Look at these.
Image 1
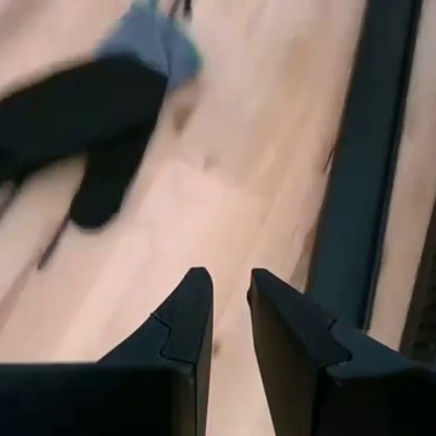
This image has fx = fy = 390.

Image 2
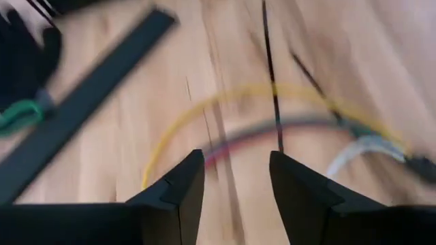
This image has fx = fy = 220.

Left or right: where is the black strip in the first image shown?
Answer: right
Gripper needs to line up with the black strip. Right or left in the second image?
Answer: left
